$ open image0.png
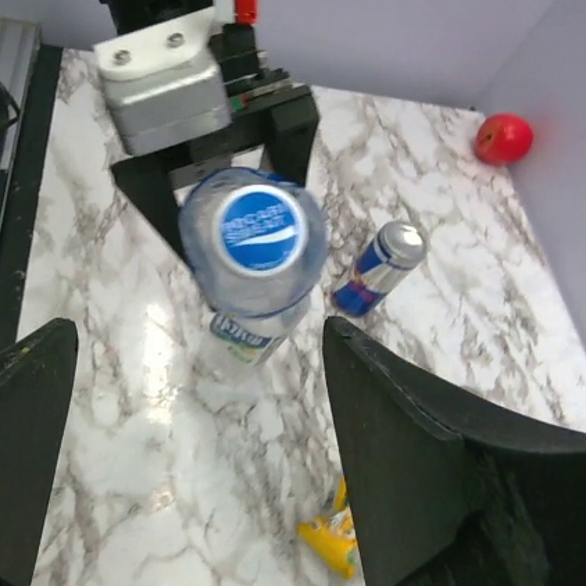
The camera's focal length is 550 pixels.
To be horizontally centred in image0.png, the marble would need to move right.
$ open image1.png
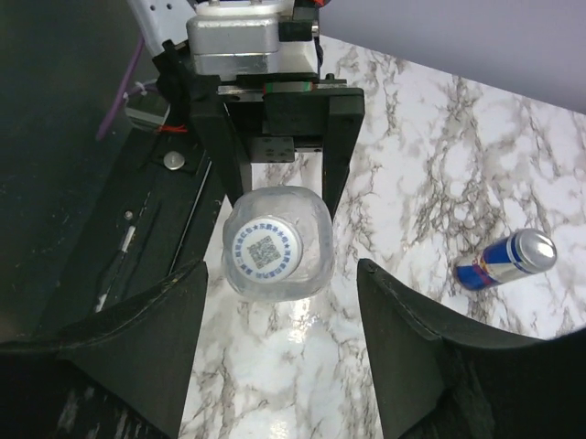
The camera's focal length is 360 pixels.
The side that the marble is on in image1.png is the right.
